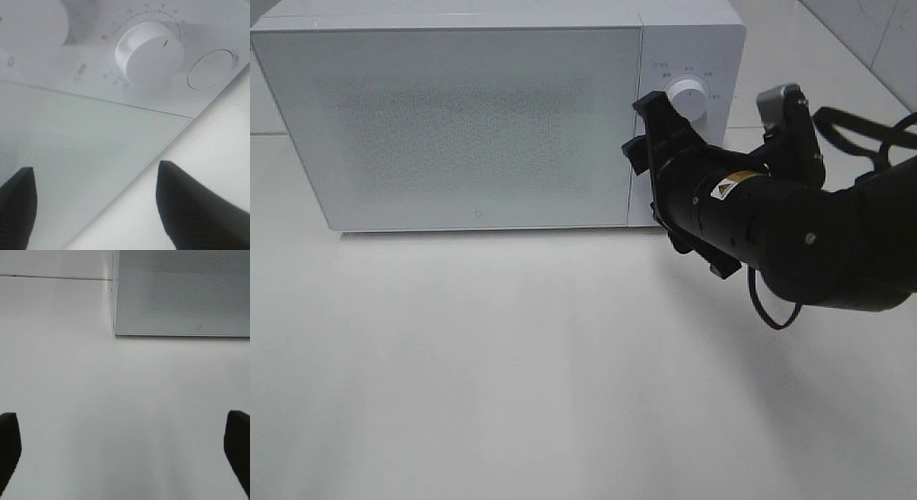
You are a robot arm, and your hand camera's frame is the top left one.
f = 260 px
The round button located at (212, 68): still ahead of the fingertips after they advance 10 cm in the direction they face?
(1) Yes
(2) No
(2) No
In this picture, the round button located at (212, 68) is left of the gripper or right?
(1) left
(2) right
(2) right
